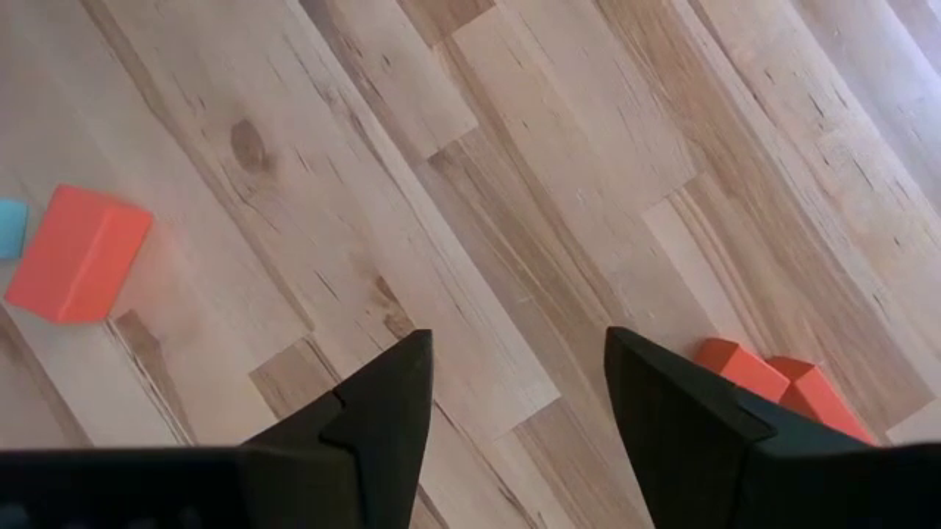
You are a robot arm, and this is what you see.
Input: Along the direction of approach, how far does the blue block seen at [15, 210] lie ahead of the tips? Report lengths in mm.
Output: 147 mm.
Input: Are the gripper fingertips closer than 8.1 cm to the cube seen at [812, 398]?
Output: No.
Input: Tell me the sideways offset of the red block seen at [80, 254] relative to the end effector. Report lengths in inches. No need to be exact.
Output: 8 in to the left.
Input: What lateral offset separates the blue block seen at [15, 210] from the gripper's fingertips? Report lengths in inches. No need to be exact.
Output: 10 in to the left.
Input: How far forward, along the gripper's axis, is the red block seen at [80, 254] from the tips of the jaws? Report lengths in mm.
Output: 115 mm.
